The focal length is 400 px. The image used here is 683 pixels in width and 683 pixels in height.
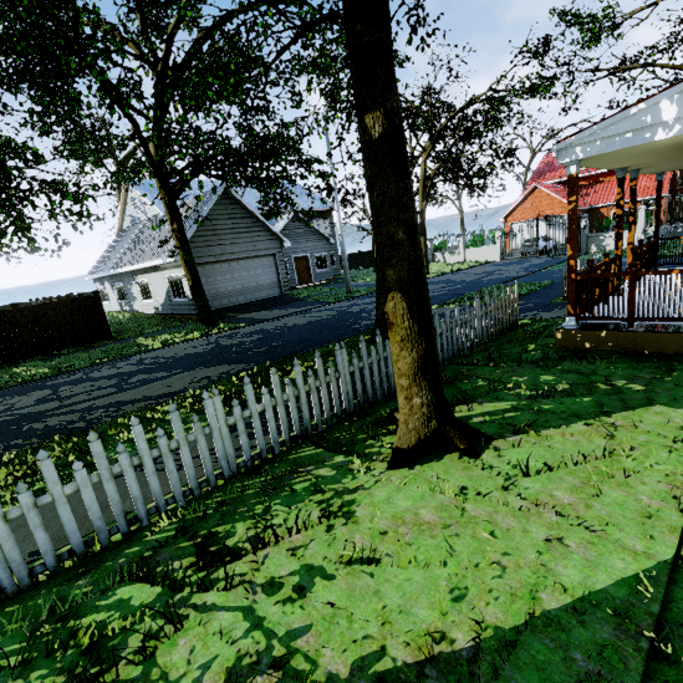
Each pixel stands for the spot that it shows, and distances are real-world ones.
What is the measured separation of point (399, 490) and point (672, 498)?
2220mm

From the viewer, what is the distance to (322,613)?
8.44ft

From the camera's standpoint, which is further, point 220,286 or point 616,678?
point 220,286

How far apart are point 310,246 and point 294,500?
29.3m

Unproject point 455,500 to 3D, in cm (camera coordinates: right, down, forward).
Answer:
(104, 144, 348)

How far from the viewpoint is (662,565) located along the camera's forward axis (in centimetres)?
247

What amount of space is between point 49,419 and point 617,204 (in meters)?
13.2

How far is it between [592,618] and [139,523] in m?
3.95

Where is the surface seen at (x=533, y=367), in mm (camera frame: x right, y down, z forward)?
(3212, 445, 6535)

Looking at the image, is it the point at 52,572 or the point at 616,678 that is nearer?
the point at 616,678

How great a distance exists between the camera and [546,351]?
726cm

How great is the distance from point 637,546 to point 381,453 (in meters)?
2.51

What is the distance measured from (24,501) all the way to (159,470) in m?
1.87

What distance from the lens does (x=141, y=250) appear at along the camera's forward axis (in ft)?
81.5

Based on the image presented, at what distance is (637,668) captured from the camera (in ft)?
6.28

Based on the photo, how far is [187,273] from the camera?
57.8ft

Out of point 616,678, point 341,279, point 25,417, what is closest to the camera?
point 616,678

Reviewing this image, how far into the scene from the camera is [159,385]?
995 cm

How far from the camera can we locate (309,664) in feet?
7.37

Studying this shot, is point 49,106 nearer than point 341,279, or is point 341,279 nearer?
point 49,106

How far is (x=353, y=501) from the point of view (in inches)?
147

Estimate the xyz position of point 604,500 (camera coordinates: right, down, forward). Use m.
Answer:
(2.17, 1.32, 3.15)

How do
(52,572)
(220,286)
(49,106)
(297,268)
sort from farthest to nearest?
1. (297,268)
2. (220,286)
3. (49,106)
4. (52,572)
